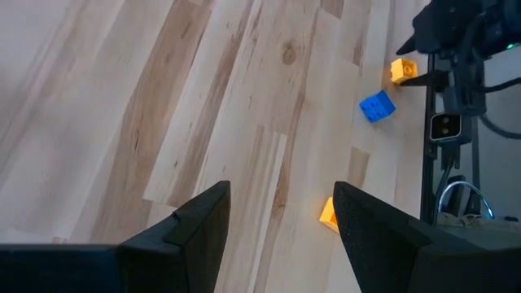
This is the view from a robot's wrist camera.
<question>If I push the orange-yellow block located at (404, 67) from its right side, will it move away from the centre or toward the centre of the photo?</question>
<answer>toward the centre</answer>
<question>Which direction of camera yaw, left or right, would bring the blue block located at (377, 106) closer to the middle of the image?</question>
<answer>right</answer>
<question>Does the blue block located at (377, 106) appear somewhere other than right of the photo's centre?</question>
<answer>no</answer>
